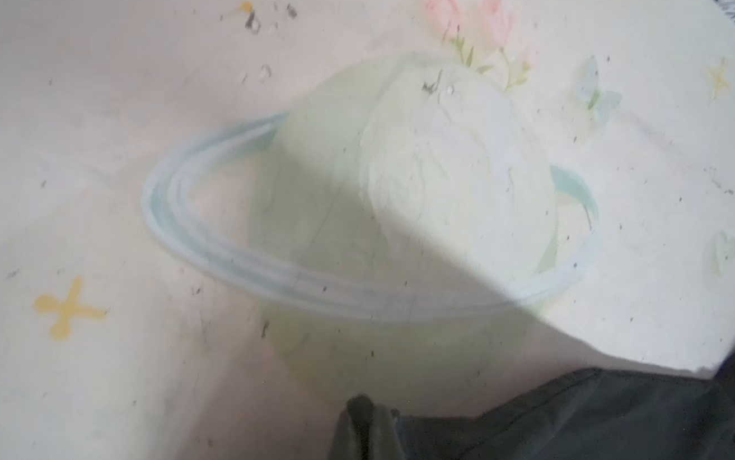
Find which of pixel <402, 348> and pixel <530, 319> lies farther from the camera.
pixel <530, 319>
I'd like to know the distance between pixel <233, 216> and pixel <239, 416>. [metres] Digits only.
0.089
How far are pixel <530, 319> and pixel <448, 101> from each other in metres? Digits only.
0.141
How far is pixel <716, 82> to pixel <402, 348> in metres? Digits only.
0.339
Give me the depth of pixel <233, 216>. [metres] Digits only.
0.176
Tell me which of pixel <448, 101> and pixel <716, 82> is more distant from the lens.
pixel <716, 82>
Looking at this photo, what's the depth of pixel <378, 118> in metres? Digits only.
0.200
